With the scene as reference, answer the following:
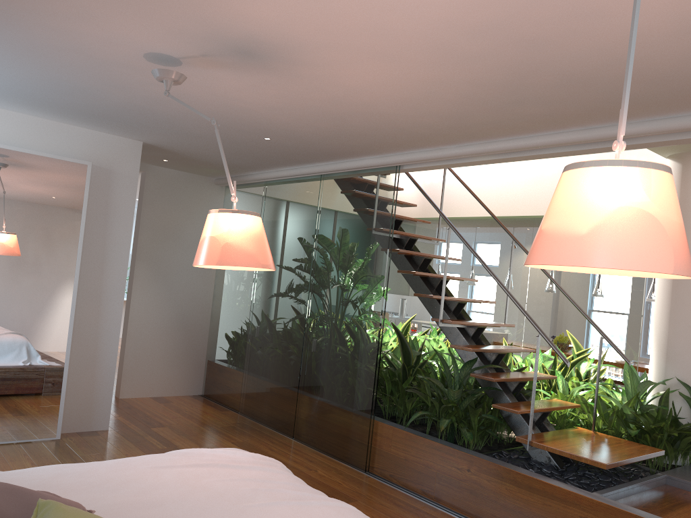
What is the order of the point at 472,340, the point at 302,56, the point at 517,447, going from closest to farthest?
the point at 302,56 → the point at 517,447 → the point at 472,340

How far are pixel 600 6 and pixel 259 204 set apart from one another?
4397 millimetres

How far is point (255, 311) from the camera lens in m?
5.76

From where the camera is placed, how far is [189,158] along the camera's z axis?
5418 millimetres

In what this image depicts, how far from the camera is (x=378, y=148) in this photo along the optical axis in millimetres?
4231

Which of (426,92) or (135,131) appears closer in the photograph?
(426,92)

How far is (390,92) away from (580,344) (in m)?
3.88

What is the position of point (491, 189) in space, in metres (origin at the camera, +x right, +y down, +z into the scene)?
(1.62, -0.77, 6.64)

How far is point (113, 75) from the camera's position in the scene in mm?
3183

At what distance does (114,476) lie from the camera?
7.30ft

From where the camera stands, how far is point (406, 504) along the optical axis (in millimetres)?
3842

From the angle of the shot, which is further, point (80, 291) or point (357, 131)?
point (80, 291)

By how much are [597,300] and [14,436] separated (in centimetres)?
507

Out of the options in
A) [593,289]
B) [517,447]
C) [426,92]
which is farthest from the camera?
[593,289]

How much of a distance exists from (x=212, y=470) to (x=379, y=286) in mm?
2305

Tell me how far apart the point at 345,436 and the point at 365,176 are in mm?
2025

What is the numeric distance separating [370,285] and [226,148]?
1609 mm

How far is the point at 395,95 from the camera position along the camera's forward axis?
3.03 metres

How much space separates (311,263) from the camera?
515 cm

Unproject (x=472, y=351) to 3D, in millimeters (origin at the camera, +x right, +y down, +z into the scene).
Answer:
(861, 632, 4073)

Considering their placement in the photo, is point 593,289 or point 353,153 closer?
point 353,153

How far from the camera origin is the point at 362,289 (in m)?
4.62

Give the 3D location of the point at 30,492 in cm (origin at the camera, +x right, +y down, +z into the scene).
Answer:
(-90, 67, 172)
